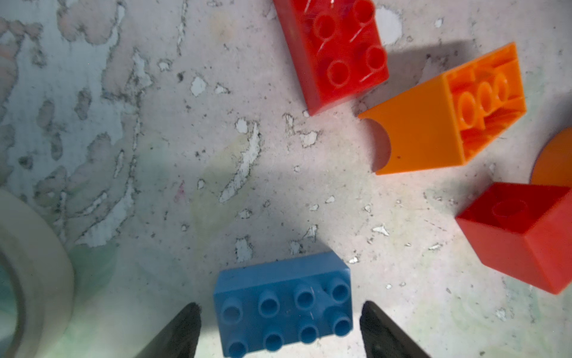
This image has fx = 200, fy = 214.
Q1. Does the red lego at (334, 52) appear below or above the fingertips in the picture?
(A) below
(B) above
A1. B

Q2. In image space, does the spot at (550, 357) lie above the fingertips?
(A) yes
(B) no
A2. B

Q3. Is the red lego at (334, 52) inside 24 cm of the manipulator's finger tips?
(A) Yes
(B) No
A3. A

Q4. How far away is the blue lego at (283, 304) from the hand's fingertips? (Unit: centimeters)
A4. 1.0 cm

